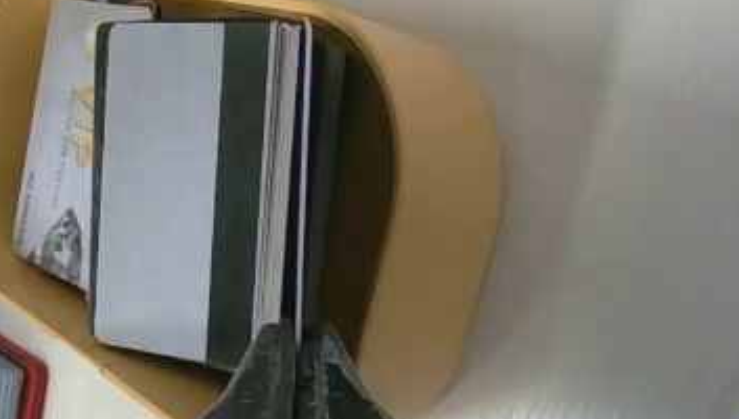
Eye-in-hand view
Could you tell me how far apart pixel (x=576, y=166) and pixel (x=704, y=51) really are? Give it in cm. 3.4
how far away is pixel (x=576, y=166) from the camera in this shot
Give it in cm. 19.5
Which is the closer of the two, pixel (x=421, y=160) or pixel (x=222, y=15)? pixel (x=421, y=160)
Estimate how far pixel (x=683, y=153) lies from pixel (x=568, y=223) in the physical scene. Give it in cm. 2.8
